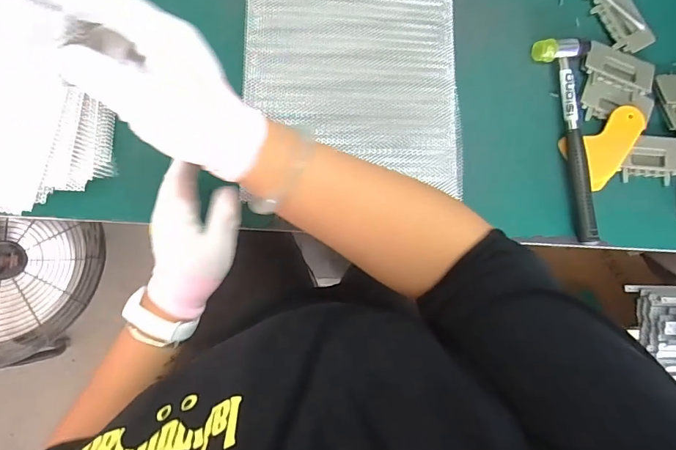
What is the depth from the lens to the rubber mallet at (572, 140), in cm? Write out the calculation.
Edge pixels: (572, 37), (581, 243)
Real span parallel to the image plane ≈ 24.4 cm
Span in pixels = √((581 − 572)² + (243 − 37)²) = 206 px
Focal length ≈ 410 px
Distance from the camera = focal length × real span ÷ span in pixels = 410 × 24.4 ÷ 206 = 48.6 cm
